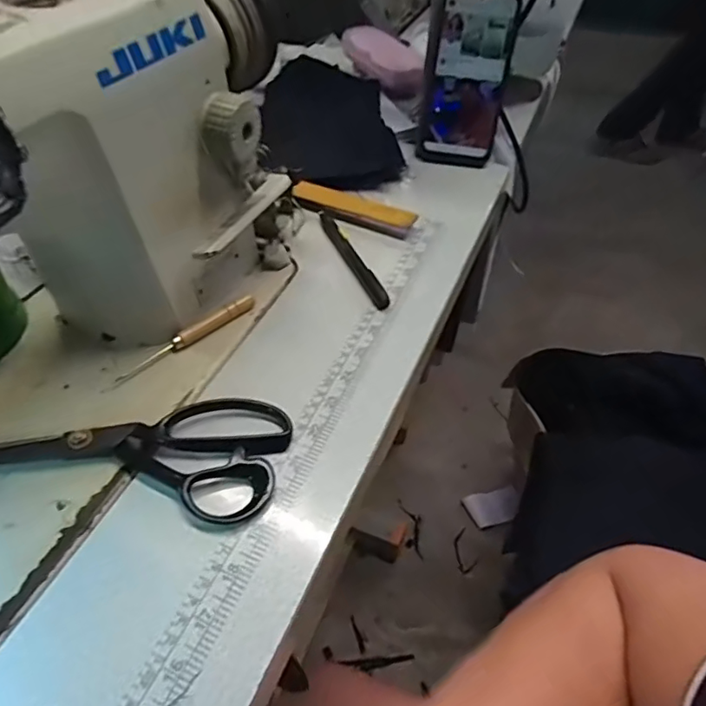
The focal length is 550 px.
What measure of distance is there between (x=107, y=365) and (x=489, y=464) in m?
1.004

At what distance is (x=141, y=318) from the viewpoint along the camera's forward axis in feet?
1.266

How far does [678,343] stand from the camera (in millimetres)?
1653

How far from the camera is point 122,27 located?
0.937 ft

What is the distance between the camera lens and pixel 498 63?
0.548 meters

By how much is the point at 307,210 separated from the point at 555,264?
1.411m

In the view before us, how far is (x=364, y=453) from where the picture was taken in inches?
13.76

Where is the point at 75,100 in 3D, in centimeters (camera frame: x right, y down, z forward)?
(-13.5, -12.3, 26.8)

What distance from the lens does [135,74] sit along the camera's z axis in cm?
29.5

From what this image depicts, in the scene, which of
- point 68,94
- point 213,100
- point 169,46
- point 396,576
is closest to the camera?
point 68,94

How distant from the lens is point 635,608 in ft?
0.781

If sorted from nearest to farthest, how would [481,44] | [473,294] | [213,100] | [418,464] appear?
[213,100] → [481,44] → [473,294] → [418,464]

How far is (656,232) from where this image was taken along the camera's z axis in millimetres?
1622

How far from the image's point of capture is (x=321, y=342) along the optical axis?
0.442 m

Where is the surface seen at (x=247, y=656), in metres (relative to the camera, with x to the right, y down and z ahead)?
(-0.052, 0.149, 0.270)

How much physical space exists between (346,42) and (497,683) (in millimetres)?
781

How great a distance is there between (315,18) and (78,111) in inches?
25.07

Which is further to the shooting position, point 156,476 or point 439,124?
point 439,124

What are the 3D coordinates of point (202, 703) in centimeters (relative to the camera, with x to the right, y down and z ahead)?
(-7.0, 16.3, 25.5)

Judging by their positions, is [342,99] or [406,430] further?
[406,430]

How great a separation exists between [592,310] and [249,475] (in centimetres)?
164.1

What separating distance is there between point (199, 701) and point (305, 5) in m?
0.841

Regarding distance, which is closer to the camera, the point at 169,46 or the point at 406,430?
the point at 169,46
